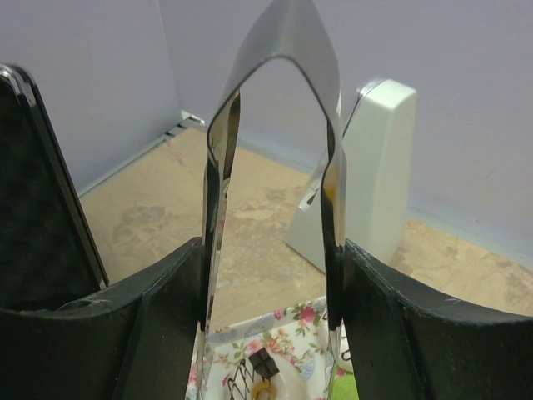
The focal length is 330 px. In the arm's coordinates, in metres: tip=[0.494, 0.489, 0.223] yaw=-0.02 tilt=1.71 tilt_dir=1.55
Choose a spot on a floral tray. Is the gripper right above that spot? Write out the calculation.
Floral tray: pixel (293, 332)
Going straight down, the gripper lands at: (273, 378)
Error right in the picture ≈ 0.019 m
Error up in the picture ≈ 0.052 m
Picture right, in the arm's axes = (cos(yaw), sin(yaw)) = (cos(-0.02), sin(-0.02)) = (1.000, -0.020)
Picture up, in the arm's axes = (-sin(yaw), cos(yaw)) = (0.020, 1.000)
Move = error right × picture right + error up × picture up = 0.019 × (1.000, -0.020) + 0.052 × (0.020, 1.000) = (0.020, 0.052) m
Goal = tip + move = (0.494, 0.489) + (0.020, 0.052) = (0.514, 0.541) m
Distance to move = √(0.020² + 0.052²) = 0.056 m
Lined up (within 0.02 m)? 0.056 ≥ 0.02, so no
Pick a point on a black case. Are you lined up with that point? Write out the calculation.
Black case: pixel (51, 262)
Going straight down, the gripper lands at: (273, 378)
Error right in the picture ≈ -0.195 m
Error up in the picture ≈ 0.076 m
Picture right, in the arm's axes = (cos(yaw), sin(yaw)) = (cos(-0.02), sin(-0.02)) = (1.000, -0.020)
Picture up, in the arm's axes = (-sin(yaw), cos(yaw)) = (0.020, 1.000)
Move = error right × picture right + error up × picture up = -0.195 × (1.000, -0.020) + 0.076 × (0.020, 1.000) = (-0.193, 0.080) m
Goal = tip + move = (0.494, 0.489) + (-0.193, 0.080) = (0.301, 0.569) m
Distance to move = √((-0.193)² + 0.080²) = 0.209 m
Lined up (within 0.02 m)? 0.209 ≥ 0.02, so no
